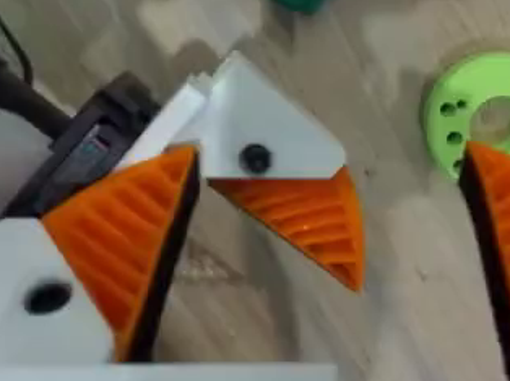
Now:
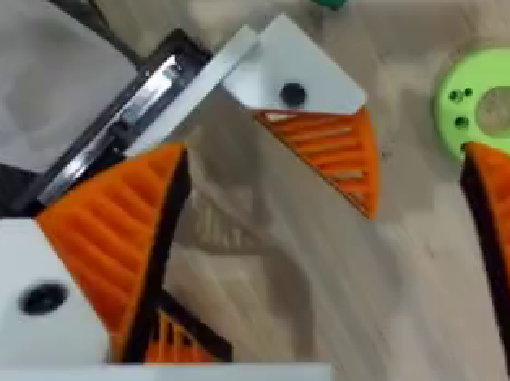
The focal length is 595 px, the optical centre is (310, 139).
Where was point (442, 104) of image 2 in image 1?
[433, 118]
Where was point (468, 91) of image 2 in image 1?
[461, 103]
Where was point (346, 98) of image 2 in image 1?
[322, 157]
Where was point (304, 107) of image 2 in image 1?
[270, 173]
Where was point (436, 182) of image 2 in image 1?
[427, 199]
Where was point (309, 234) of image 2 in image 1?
[286, 260]
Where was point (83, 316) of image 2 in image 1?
on the gripper
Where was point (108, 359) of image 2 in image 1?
on the gripper
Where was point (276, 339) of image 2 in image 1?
hidden
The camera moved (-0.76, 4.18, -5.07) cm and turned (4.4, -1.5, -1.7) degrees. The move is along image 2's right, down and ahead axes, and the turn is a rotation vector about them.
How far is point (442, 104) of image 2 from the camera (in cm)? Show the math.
In image 1: (433, 118)
Lens distortion: small
Corrected for the turn = (433, 118) rotated by (-4.4, 1.5, 1.7) degrees = (449, 168)
Shift in y = 168 − 104 = 64 px
Pixels from centre = 168 − 139 = 29 px
Depth = (focal length × move down − pixels from centre × move ahead) / shift = (595 × 4.18 − 29 × (-5.07)) / 64 = (2487.1 − (-147.03)) / 64 = 2634.13 / 64 = 41.2 cm
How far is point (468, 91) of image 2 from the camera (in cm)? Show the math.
In image 1: (461, 103)
Lens distortion: small
Corrected for the turn = (461, 103) rotated by (-4.4, 1.5, 1.7) degrees = (478, 153)
Shift in y = 153 − 91 = 62 px
Pixels from centre = 153 − 139 = 14 px
Depth = (focal length × move down − pixels from centre × move ahead) / shift = (595 × 4.18 − 14 × (-5.07)) / 62 = (2487.1 − (-70.98)) / 62 = 2558.08 / 62 = 41.3 cm
